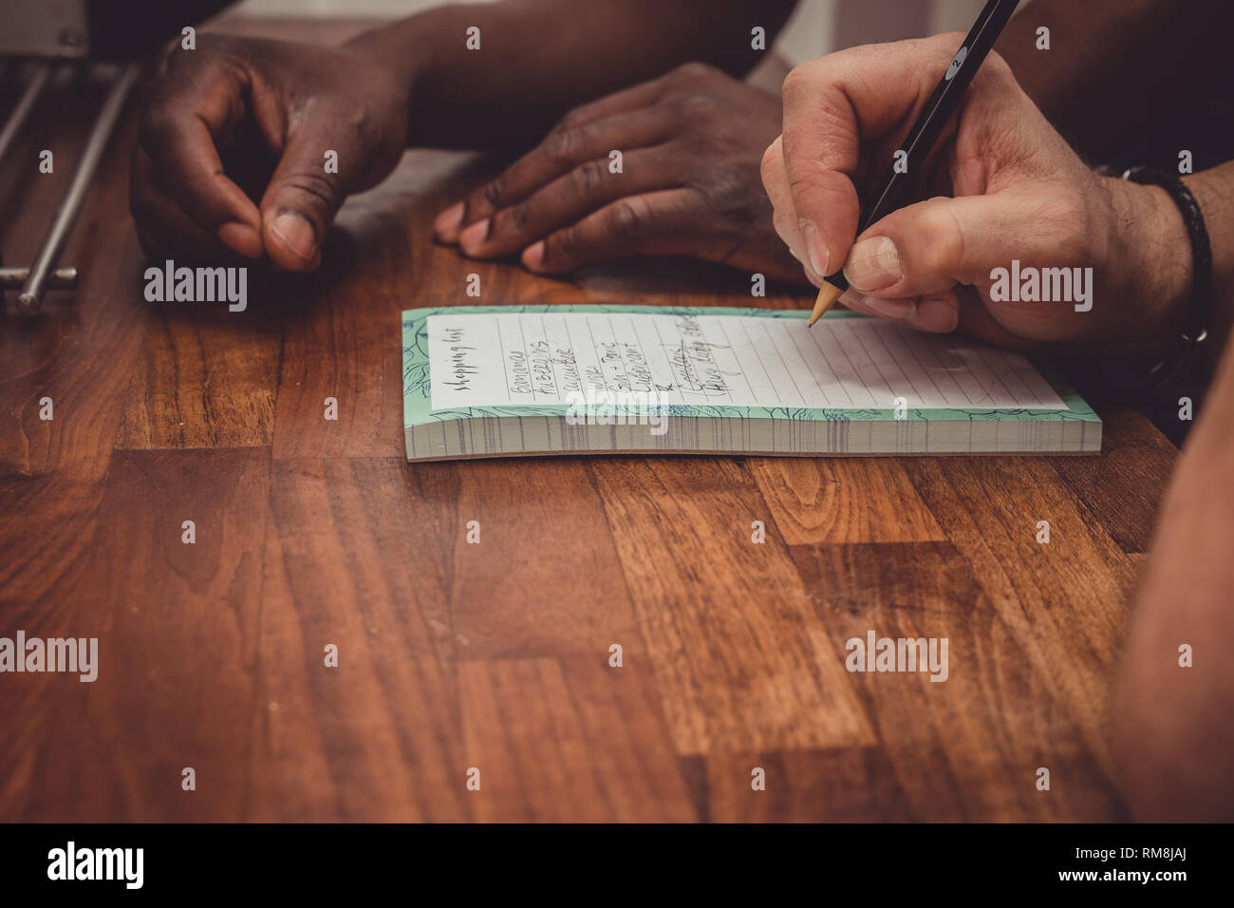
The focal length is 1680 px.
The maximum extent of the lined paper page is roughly 7.4 in.
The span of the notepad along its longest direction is 8.0 in.
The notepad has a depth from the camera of 19.4 in.
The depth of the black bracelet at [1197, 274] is 20.0 in.
